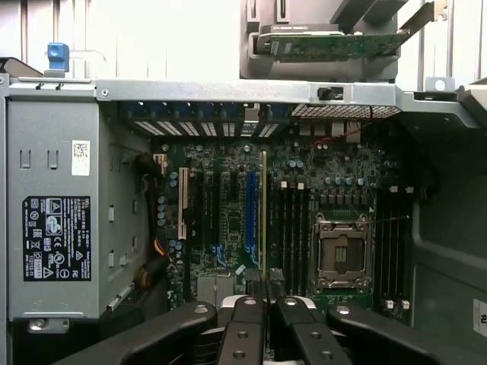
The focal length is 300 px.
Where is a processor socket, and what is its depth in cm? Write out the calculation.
Position in the image: (340, 254)
Edges: (341, 287), (342, 222)
Size in pixels = sqrt((342 - 341)**2 + (287 - 222)**2) = 65 px
Actual size ~ 8.2 cm
Depth = focal length * actual size / size in pixels = 300 * 8.2 / 65 = 37.8 cm
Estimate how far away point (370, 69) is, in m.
0.38
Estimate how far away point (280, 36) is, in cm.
31.0
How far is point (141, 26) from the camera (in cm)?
37.8
